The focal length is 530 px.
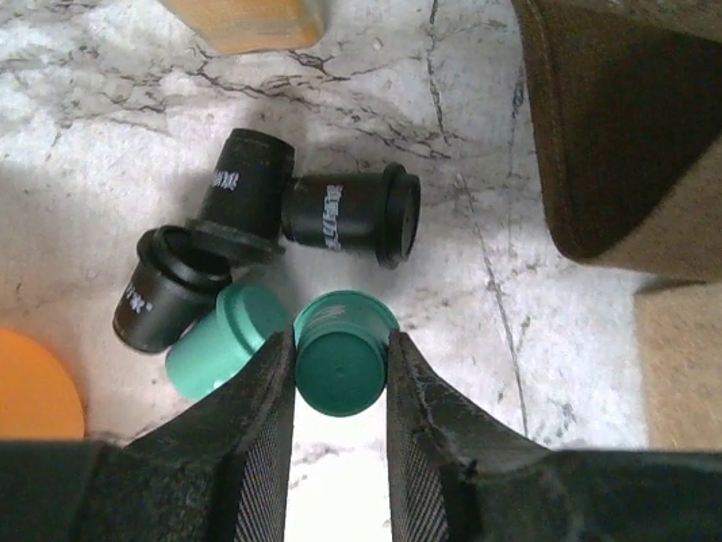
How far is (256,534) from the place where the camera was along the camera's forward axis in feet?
0.26

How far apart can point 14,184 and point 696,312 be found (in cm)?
26.8

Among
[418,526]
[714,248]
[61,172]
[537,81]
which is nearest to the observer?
[418,526]

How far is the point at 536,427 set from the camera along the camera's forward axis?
20.5 centimetres

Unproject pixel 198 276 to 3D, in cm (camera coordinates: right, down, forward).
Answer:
(-5.6, 0.2, 18.0)

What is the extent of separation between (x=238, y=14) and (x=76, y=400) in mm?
163

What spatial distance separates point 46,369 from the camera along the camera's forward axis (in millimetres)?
203

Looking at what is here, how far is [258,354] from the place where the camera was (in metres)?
0.12

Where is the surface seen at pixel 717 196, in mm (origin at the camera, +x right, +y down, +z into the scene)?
(96, -20, 144)

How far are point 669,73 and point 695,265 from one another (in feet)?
0.20

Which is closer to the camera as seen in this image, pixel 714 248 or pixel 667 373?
pixel 714 248

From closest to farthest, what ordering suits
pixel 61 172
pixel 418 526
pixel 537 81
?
1. pixel 418 526
2. pixel 537 81
3. pixel 61 172

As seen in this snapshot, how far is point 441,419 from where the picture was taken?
0.08 meters

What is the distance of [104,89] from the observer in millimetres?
208

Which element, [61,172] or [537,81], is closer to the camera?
[537,81]

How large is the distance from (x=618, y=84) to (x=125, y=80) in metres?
0.18

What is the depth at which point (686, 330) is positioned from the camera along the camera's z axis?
18.9 centimetres

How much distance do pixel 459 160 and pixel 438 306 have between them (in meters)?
0.06

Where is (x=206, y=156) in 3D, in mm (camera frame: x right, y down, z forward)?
(-60, -45, 206)

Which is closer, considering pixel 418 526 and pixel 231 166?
pixel 418 526

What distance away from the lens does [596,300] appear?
198 mm

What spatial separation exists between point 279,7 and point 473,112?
79mm

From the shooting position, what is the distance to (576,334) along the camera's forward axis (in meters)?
0.20
